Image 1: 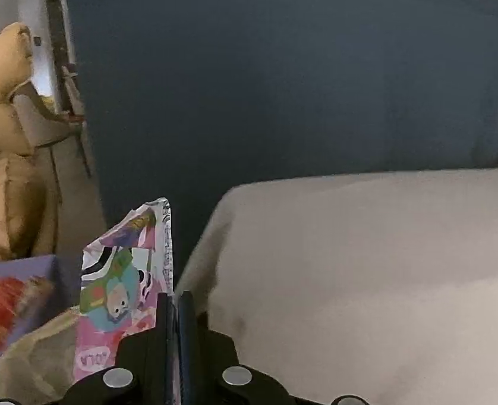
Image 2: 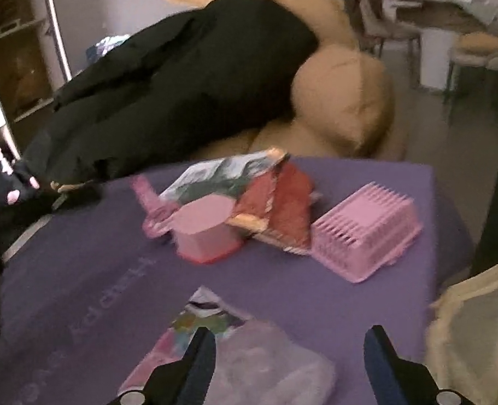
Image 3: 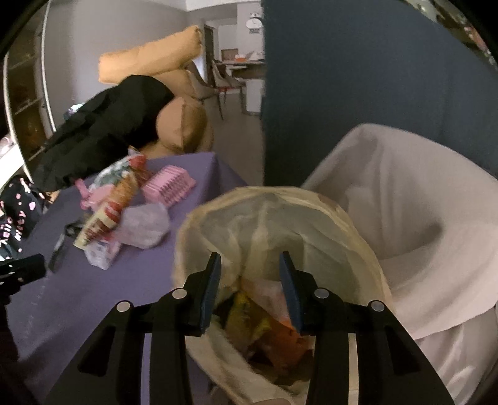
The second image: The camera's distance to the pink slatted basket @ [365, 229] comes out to 23 centimeters.
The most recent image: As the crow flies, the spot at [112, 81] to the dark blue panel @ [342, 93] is 118 centimeters.
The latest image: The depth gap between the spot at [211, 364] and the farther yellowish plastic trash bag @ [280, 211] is 15 centimeters.
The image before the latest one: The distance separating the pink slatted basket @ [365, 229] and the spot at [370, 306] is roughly 6 centimeters.
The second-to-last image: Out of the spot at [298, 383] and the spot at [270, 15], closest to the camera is the spot at [298, 383].
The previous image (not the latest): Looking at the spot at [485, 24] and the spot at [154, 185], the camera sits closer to the spot at [154, 185].
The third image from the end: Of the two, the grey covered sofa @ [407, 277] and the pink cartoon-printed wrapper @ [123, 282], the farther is the grey covered sofa.
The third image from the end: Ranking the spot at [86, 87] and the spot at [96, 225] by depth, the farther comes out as the spot at [96, 225].
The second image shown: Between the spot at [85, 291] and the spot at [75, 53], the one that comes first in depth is the spot at [85, 291].
